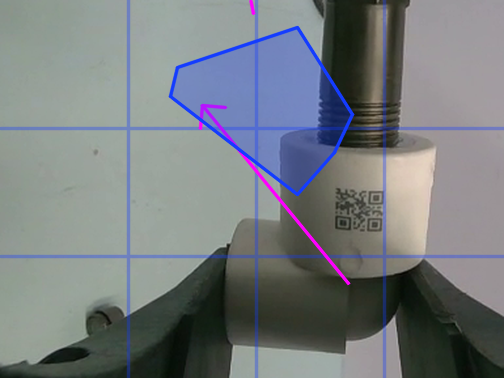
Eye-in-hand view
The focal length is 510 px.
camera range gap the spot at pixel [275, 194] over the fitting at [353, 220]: 518 millimeters.
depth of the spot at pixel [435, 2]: 671 millimeters.
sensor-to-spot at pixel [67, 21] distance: 389 millimeters.
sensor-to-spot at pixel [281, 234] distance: 126 millimeters.
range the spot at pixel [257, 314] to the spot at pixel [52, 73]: 318 millimeters.
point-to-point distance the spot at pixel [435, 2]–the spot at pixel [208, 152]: 392 millimeters.
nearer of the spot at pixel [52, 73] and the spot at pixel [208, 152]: The spot at pixel [52, 73].
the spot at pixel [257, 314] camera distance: 122 millimeters.
